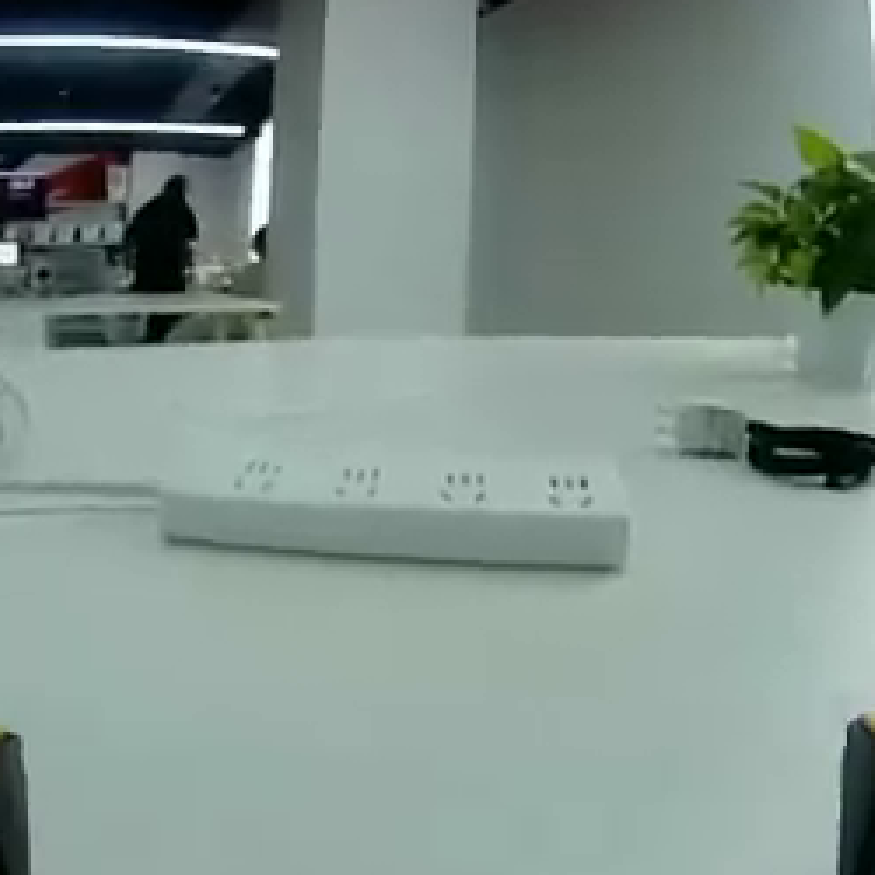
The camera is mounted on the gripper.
Q1. what is distance of the potted plant to the camera
[metres] Roughly is fine.
A1. 0.88 meters

Q2. How big is the white power strip along its longest side (metres)? Roughly is fine.
A2. 0.20 meters

Q3. what depth is the white power strip at
[metres] Roughly is fine.
A3. 0.30 meters

